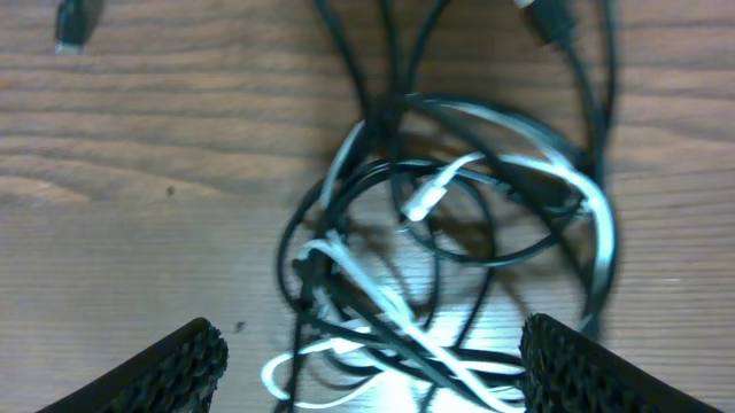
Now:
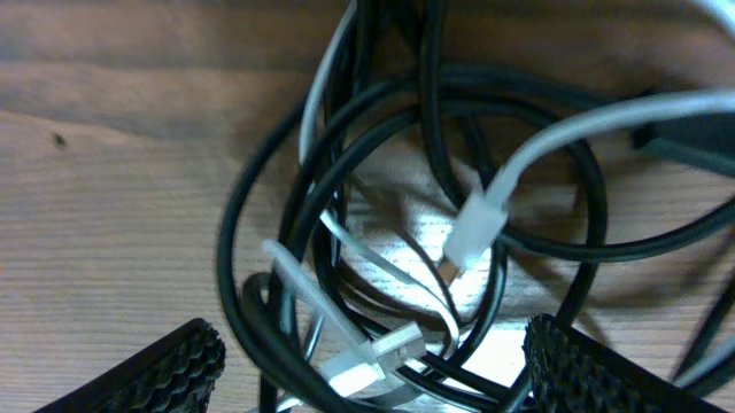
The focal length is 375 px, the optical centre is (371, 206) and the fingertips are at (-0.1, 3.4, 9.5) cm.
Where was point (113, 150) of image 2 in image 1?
[204, 198]
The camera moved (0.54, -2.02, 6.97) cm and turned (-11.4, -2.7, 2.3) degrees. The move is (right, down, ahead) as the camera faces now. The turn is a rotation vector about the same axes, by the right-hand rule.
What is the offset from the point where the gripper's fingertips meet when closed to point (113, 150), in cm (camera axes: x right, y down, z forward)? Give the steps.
Match in image 1: (204, 198)
Lens distortion: small
Corrected for the turn = (204, 198) rotated by (11.4, 2.7, -2.3) degrees = (220, 129)
Shift in x = 220 - 113 = 107 px
Pixels from centre = 220 - 371 = -151 px
Depth = (focal length * move right - pixels from centre * move ahead) / shift = (375 * 0.54 - (-151) * 6.97) / 107 = (202.5 - (-1052.47)) / 107 = 1254.97 / 107 = 11.7 cm
Right of the camera: about -8.2 cm
Down from the camera: about -1.8 cm
From the fingertips = (right, down, depth) - fingertips = (-8.2, -1.8, 11.7) - (-0.1, 3.4, 9.5) = (-8.1, -5.2, 2.2) cm
Between the fingers? no
